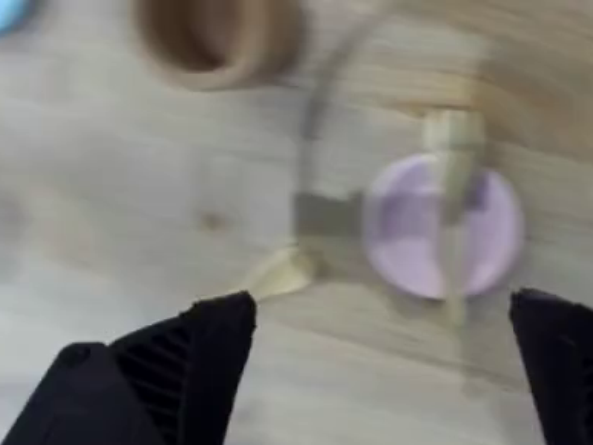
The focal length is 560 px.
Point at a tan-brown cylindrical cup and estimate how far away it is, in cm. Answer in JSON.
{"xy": [221, 43], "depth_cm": 27.3}
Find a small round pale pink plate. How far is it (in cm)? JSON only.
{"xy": [400, 206], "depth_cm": 29.7}
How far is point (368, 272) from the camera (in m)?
0.32
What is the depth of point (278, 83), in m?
0.29
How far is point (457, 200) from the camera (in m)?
0.29
